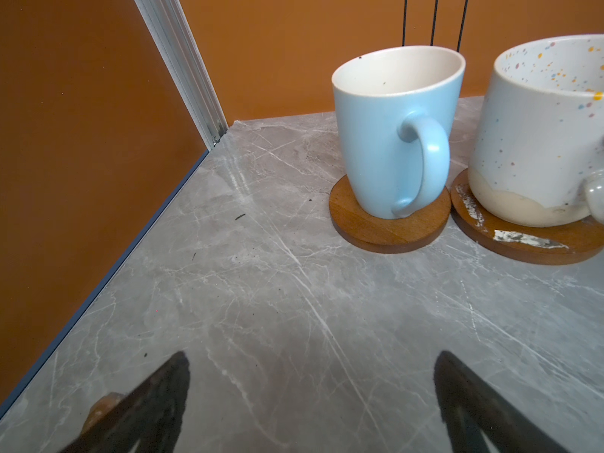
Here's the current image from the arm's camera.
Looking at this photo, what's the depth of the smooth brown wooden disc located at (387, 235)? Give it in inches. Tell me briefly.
That's 8.1 inches.
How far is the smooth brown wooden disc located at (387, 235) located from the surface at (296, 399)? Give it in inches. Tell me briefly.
Close to 5.0 inches.
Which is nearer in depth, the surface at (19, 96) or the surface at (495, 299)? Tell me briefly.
The closer one is the surface at (495, 299).
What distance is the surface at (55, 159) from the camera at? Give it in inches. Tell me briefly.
It's about 9.9 inches away.
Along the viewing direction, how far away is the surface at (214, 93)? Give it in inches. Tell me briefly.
18.2 inches from the camera.
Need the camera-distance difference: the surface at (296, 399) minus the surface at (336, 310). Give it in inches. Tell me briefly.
Close to -1.2 inches.
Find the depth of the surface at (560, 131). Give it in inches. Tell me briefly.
Its depth is about 5.1 inches.
